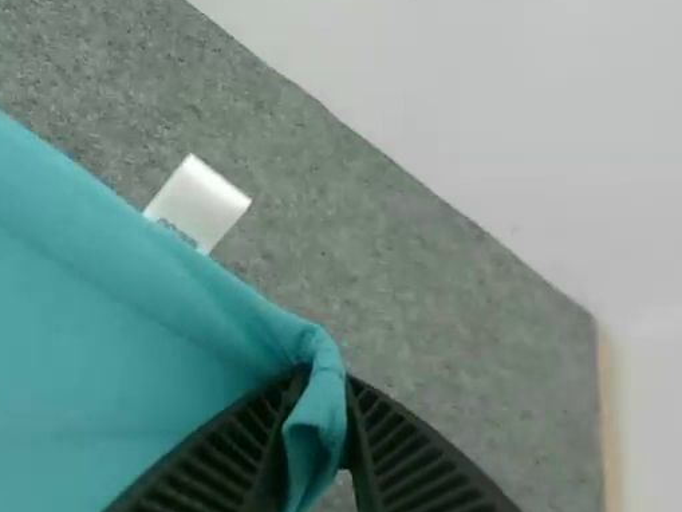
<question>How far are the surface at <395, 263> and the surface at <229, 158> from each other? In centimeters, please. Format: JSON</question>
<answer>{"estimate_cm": 15.5}</answer>
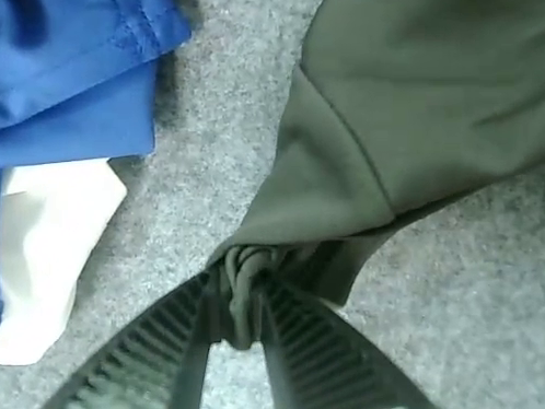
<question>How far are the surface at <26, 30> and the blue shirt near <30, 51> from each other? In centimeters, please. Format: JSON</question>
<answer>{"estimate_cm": 0.6}</answer>
